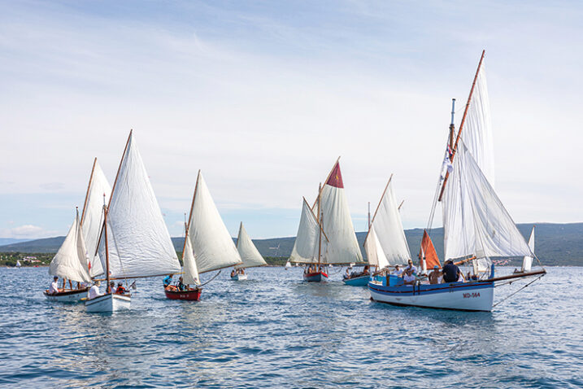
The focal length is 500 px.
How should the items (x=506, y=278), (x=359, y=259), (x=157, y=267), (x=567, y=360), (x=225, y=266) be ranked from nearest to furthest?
(x=567, y=360)
(x=506, y=278)
(x=157, y=267)
(x=225, y=266)
(x=359, y=259)

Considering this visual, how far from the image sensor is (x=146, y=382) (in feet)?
66.1

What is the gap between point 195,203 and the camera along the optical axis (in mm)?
54125

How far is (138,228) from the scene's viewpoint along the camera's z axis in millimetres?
43125

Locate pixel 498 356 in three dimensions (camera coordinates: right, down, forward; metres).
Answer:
(10.50, 8.22, 25.12)

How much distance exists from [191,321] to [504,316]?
84.6ft

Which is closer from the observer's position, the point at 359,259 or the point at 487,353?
the point at 487,353

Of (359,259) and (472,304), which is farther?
(359,259)

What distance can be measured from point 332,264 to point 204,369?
58.2m

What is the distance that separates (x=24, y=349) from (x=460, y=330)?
86.1 feet

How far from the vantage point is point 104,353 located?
25.7 m

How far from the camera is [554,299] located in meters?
62.6

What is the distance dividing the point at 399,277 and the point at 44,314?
3270 cm

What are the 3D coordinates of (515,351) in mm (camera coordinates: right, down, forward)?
(11990, 8406, 26500)

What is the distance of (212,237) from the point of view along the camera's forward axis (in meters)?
54.1

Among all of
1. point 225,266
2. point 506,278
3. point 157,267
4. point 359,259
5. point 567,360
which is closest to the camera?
point 567,360

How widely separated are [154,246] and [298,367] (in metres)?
24.6

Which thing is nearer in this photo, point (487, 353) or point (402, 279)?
point (487, 353)

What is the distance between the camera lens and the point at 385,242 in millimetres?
78062

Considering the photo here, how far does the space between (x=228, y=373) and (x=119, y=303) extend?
23.6 m

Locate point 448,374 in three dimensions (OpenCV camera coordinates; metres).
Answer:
(6.79, 7.79, 21.45)

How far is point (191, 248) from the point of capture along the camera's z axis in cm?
5097

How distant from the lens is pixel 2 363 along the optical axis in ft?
78.3
